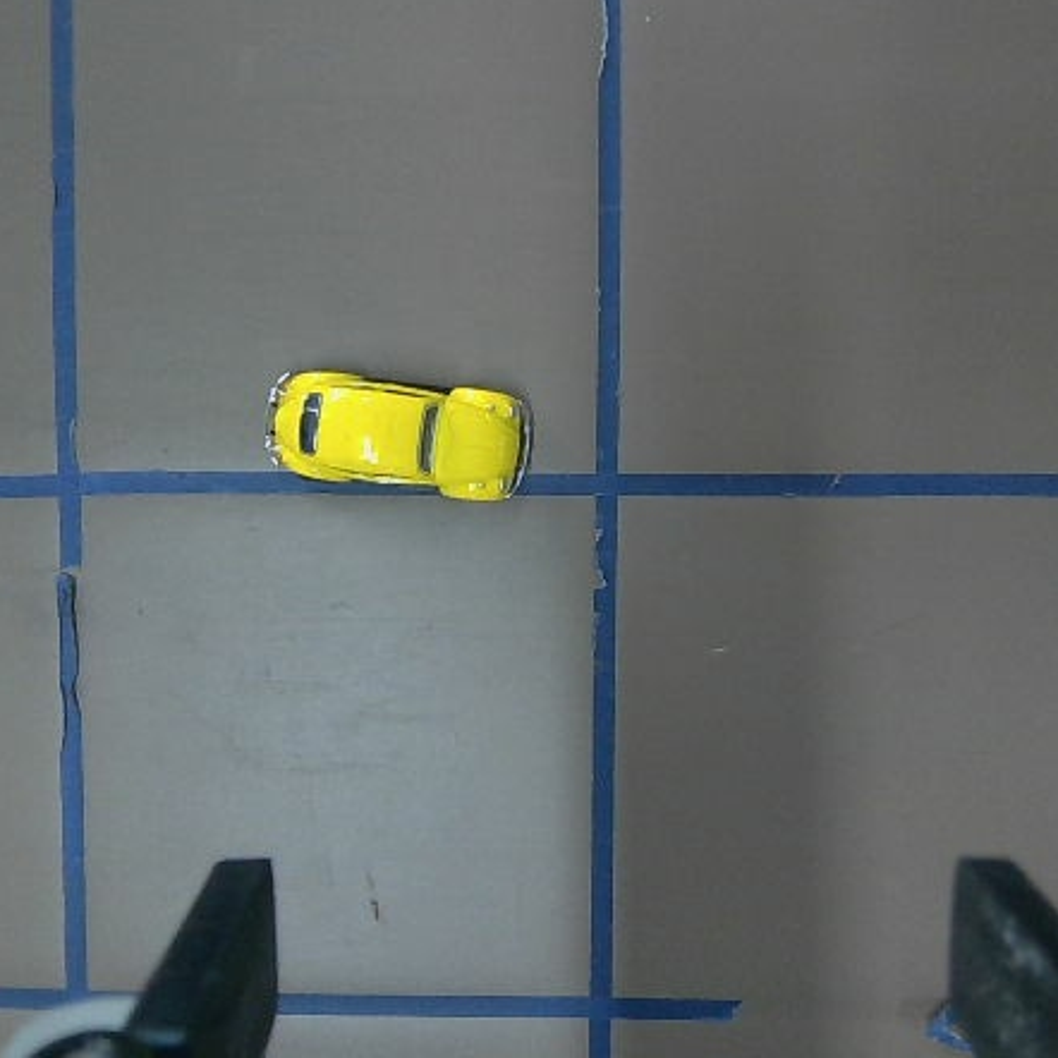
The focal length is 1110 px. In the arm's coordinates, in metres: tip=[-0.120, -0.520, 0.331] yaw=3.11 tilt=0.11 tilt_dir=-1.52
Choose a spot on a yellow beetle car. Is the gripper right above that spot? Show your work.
Yellow beetle car: pixel (338, 424)
Going straight down, the gripper lands at: (561, 612)
Gap right in the image ≈ -0.091 m
Gap up in the image ≈ 0.084 m
Image right, in the arm's axes = (cos(yaw), sin(yaw)) = (cos(3.11), sin(3.11)) = (-1.000, 0.032)
Image up, in the arm's axes = (-sin(yaw), cos(yaw)) = (-0.032, -1.000)
Move = gap right × image right + gap up × image up = -0.091 × (-1.000, 0.032) + 0.084 × (-0.032, -1.000) = (0.088, -0.087) m
Goal = tip + move = (-0.120, -0.520) + (0.088, -0.087) = (-0.032, -0.607) m
Distance to move = √(0.088² + (-0.087)²) = 0.124 m
Lined up (within 0.02 m)? 0.124 ≥ 0.02, so no
